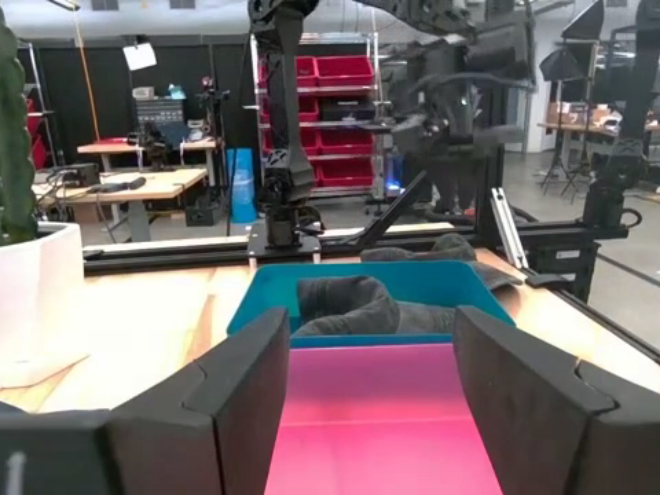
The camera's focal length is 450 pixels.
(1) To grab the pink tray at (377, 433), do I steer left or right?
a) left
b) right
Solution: b) right
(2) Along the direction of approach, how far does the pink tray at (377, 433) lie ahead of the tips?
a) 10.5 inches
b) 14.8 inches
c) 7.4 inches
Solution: c) 7.4 inches
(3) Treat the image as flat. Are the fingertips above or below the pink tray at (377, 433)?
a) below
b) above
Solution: b) above
